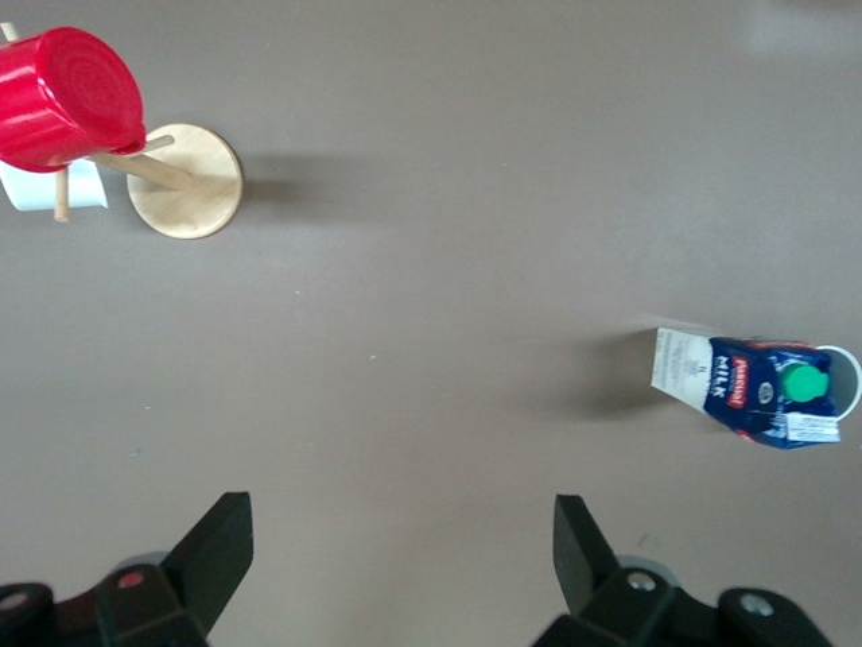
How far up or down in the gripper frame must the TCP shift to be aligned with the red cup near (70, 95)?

up by 181 mm

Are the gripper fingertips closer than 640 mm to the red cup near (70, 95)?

yes

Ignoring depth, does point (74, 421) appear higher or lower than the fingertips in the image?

higher

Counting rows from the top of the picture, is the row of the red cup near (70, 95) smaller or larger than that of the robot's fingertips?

smaller

